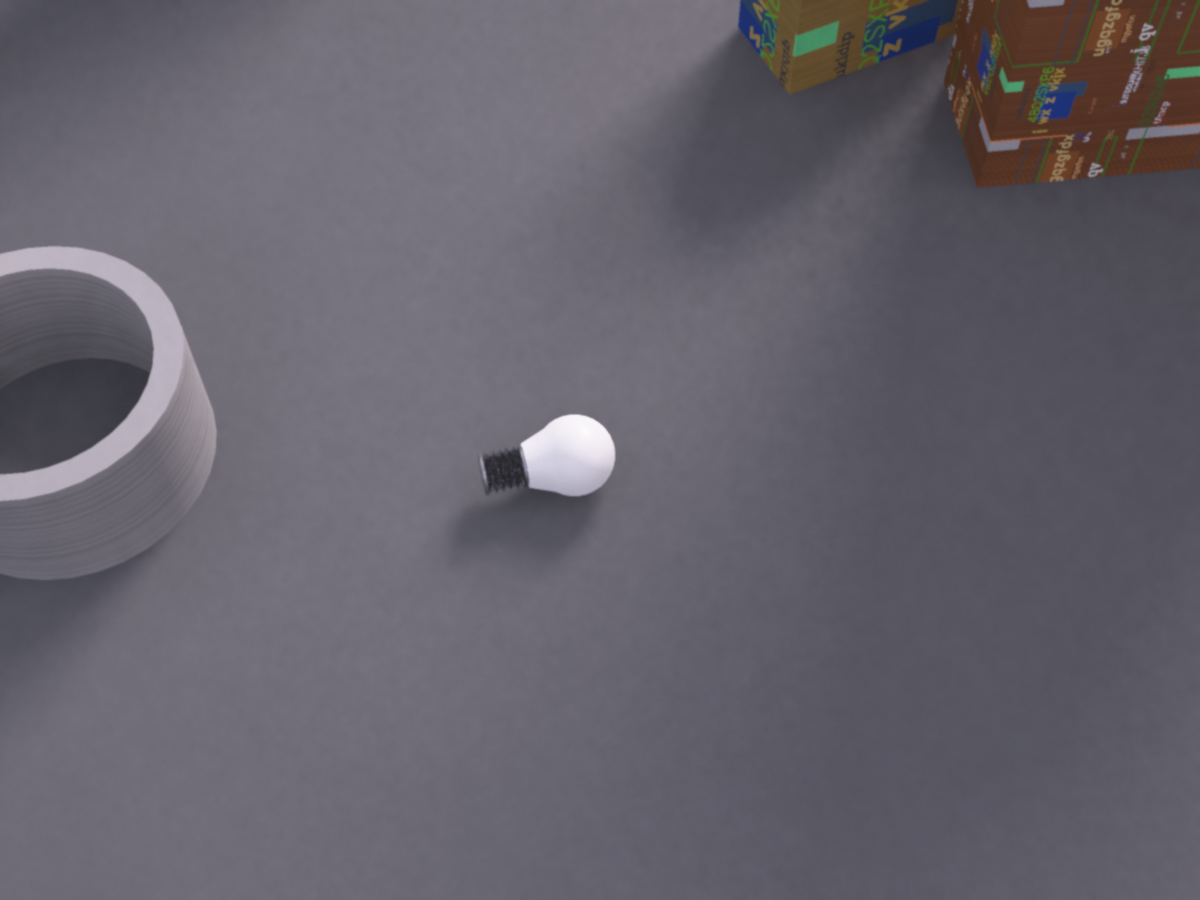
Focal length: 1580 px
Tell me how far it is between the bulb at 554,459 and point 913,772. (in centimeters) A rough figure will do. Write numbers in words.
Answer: Fourteen centimetres
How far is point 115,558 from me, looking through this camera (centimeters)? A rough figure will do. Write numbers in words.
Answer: Forty-nine centimetres
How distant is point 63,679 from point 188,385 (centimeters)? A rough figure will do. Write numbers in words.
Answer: Ten centimetres
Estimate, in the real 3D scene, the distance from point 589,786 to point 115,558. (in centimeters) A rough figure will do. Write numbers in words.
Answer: Sixteen centimetres
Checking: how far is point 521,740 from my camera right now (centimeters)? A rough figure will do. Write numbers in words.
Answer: Forty-six centimetres
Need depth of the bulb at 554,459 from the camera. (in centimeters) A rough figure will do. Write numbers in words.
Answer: Forty-nine centimetres
